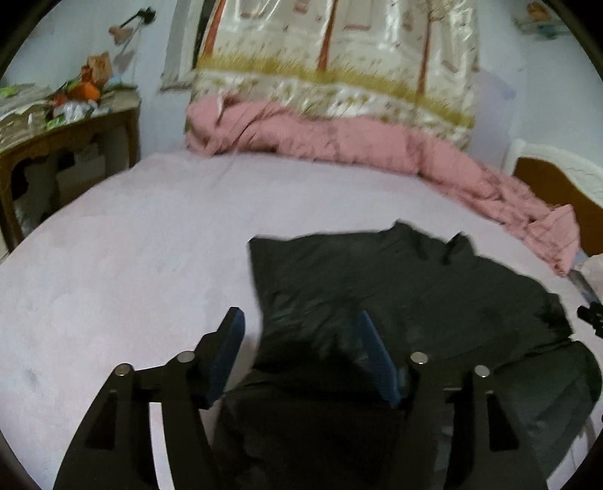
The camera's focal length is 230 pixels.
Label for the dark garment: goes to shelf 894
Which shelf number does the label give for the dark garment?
Shelf 894

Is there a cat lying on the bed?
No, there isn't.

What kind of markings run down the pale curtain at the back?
Reddish-brown vertical stripes

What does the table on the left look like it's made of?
It seems to be made of wood.

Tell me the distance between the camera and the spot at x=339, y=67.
812 mm

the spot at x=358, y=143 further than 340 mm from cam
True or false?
true

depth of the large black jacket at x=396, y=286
248 mm

